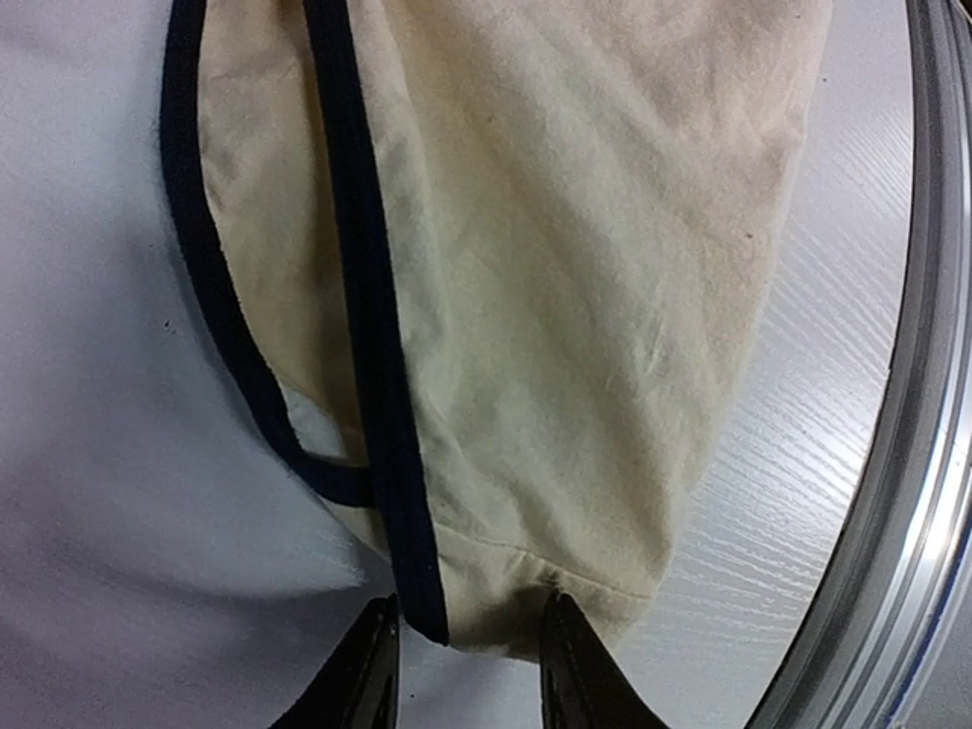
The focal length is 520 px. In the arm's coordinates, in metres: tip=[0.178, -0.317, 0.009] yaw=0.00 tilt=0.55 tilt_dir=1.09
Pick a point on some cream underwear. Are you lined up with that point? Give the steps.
Cream underwear: pixel (577, 304)
Going straight down, the gripper lands at: (470, 622)
Offset right in the picture ≈ 0.020 m
Offset up in the picture ≈ 0.063 m
Picture right, in the arm's axes = (cos(yaw), sin(yaw)) = (cos(0.00), sin(0.00)) = (1.000, 0.000)
Picture up, in the arm's axes = (-sin(yaw), cos(yaw)) = (0.000, 1.000)
Move = offset right × picture right + offset up × picture up = 0.020 × (1.000, 0.000) + 0.063 × (0.000, 1.000) = (0.020, 0.063) m
Goal = tip + move = (0.178, -0.317) + (0.020, 0.063) = (0.198, -0.254) m
Distance to move = √(0.020² + 0.063²) = 0.066 m
Lined up (within 0.02 m)? 0.066 ≥ 0.02, so no
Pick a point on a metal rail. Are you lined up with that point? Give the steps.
Metal rail: pixel (912, 456)
Going straight down, the gripper lands at: (470, 622)
Offset right in the picture ≈ 0.164 m
Offset up in the picture ≈ 0.019 m
Picture right, in the arm's axes = (cos(yaw), sin(yaw)) = (cos(0.00), sin(0.00)) = (1.000, 0.000)
Picture up, in the arm's axes = (-sin(yaw), cos(yaw)) = (0.000, 1.000)
Move = offset right × picture right + offset up × picture up = 0.164 × (1.000, 0.000) + 0.019 × (0.000, 1.000) = (0.164, 0.019) m
Goal = tip + move = (0.178, -0.317) + (0.164, 0.019) = (0.342, -0.298) m
Distance to move = √(0.164² + 0.019²) = 0.165 m
Lined up (within 0.02 m)? 0.165 ≥ 0.02, so no
